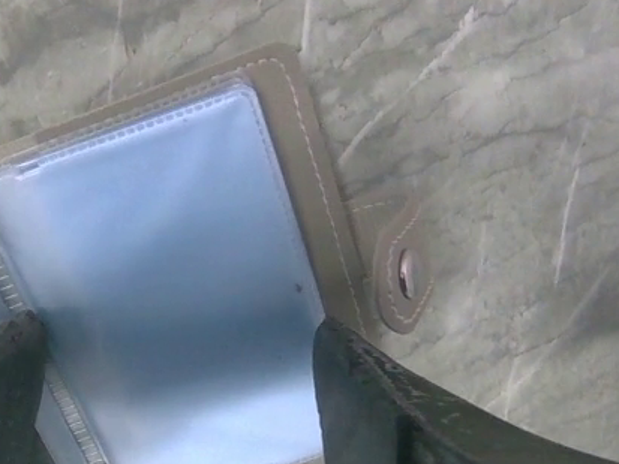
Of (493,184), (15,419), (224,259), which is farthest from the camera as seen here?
(493,184)

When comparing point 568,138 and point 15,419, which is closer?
point 15,419

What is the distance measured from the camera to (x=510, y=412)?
194mm

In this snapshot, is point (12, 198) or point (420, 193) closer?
point (12, 198)

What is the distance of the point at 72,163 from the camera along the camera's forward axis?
0.132 m

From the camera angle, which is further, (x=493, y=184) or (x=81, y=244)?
(x=493, y=184)

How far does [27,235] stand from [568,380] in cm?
15.4

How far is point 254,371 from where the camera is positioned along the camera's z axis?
157 millimetres

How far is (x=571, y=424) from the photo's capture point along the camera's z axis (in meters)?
0.202

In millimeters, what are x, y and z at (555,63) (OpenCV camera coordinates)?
(57, -40, 165)

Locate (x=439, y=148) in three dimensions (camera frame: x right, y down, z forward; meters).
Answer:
(0.030, -0.020, 0.163)

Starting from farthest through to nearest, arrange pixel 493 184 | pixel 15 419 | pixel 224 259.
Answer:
pixel 493 184
pixel 224 259
pixel 15 419

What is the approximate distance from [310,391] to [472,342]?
49mm

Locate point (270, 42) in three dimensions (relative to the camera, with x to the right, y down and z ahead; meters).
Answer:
(-0.009, -0.042, 0.144)

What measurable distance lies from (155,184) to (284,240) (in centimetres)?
3.4

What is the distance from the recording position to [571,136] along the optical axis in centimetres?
17.2

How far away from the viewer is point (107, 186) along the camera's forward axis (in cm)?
13.3

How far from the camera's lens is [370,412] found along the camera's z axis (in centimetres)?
10.1

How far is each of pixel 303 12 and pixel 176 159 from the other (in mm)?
43

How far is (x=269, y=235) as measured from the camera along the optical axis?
15.0 cm

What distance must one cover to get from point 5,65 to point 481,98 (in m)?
0.109

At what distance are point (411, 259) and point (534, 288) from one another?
1.46 inches

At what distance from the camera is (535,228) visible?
0.583 ft
